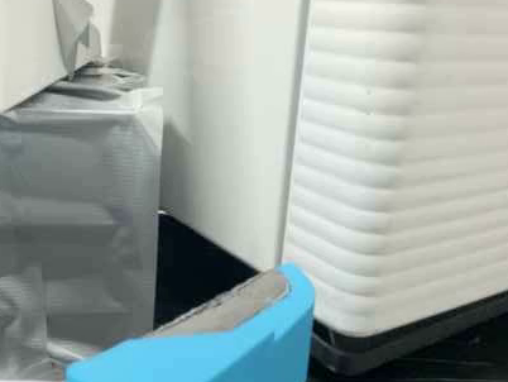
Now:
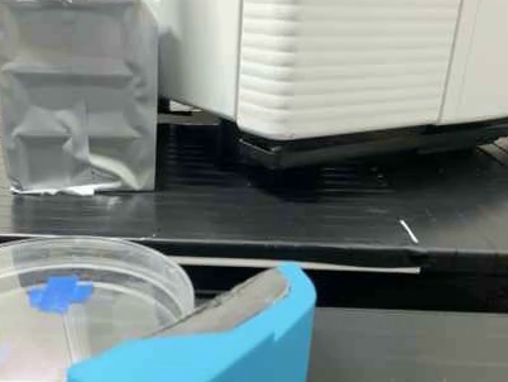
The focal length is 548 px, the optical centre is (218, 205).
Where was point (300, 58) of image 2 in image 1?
[395, 220]
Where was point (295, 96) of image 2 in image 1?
[383, 276]
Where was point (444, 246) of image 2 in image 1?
out of view
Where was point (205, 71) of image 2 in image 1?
[225, 197]
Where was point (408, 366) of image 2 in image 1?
out of view
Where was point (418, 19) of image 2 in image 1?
out of view
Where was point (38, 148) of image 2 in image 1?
out of view
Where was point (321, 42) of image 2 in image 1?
[430, 192]
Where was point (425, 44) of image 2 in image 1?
out of view
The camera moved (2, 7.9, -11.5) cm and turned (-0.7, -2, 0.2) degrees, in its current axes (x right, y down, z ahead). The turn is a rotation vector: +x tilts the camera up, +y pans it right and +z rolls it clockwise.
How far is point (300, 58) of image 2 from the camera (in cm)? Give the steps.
Same point in image 1: (395, 220)
Lens distortion: small
Without the rotation = (395, 220) rotated by (0.7, 2, -0.2) degrees = (416, 213)
Disparity in y = 213 − 58 = 155 px
Pixels from centre = 213 − 205 = 8 px
Depth = (focal length × move down − pixels from centre × move ahead) ÷ disparity = (548 × 7.9 − 8 × (-11.5)) ÷ 155 = (4329.2 − (-92)) ÷ 155 = 4421.2 ÷ 155 = 28.5 cm
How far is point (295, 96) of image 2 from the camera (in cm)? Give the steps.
Same point in image 1: (383, 276)
Lens distortion: small
Without the rotation = (383, 276) rotated by (0.7, 2, -0.2) degrees = (404, 269)
Disparity in y = 269 − 96 = 173 px
Pixels from centre = 269 − 205 = 64 px
Depth = (focal length × move down − pixels from centre × move ahead) ÷ disparity = (548 × 7.9 − 64 × (-11.5)) ÷ 173 = (4329.2 − (-736)) ÷ 173 = 5065.2 ÷ 173 = 29.3 cm
